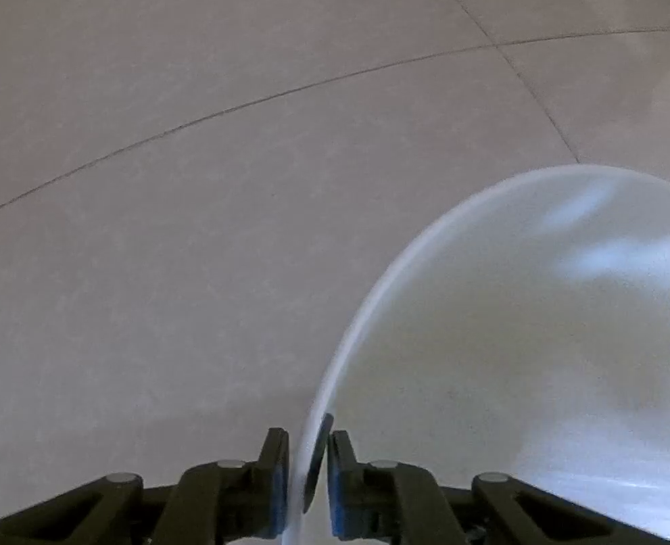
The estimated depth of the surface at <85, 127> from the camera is 41.5 centimetres.
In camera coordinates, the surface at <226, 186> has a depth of 40.3 centimetres.
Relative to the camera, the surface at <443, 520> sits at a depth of 7.5 centimetres.
